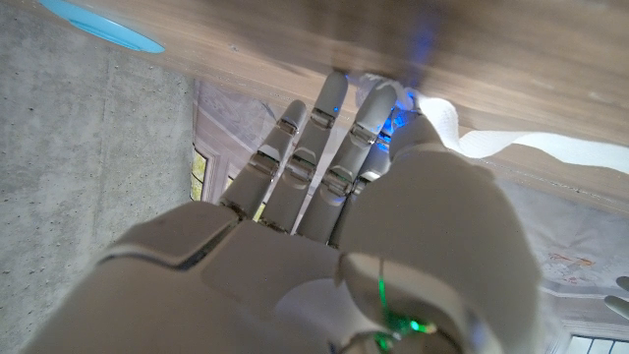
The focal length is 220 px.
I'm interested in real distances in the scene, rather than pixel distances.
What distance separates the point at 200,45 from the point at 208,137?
552 mm

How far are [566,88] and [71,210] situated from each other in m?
0.821

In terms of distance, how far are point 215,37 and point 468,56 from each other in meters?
0.147

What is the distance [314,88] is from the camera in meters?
0.199

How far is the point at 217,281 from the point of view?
5.5 cm

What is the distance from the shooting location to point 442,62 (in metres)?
0.079

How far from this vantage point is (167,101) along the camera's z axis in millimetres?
689

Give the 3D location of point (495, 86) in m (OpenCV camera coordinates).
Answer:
(0.067, -0.035, 0.083)

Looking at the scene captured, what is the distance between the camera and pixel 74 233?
547 millimetres

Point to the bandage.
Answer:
[476, 145]

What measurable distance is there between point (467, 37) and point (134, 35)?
11.59 inches

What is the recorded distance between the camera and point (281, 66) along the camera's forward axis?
0.160 meters

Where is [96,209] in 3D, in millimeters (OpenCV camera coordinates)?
(-590, 62, 581)

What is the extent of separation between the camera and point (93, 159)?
54.0 cm

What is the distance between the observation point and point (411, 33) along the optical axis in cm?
6.8

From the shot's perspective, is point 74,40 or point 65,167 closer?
point 74,40

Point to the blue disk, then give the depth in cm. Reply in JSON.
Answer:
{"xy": [98, 24], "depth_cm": 20.4}

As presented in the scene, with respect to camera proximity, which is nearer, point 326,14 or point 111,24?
point 326,14

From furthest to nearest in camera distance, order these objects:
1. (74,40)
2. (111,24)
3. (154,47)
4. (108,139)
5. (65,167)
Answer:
(108,139) > (65,167) > (74,40) > (154,47) > (111,24)
